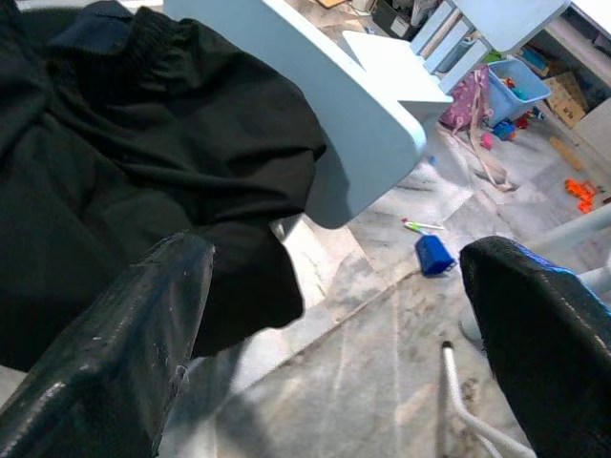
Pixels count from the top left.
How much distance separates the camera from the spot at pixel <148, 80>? 38.0cm
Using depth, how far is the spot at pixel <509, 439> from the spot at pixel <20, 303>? 77.0cm
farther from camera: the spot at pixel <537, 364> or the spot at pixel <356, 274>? the spot at pixel <356, 274>
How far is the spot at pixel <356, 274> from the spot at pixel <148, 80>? 83.2cm
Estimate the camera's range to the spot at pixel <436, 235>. 129.6cm
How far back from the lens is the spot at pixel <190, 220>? 32.5cm
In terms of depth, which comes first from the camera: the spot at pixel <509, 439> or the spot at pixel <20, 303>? the spot at pixel <20, 303>
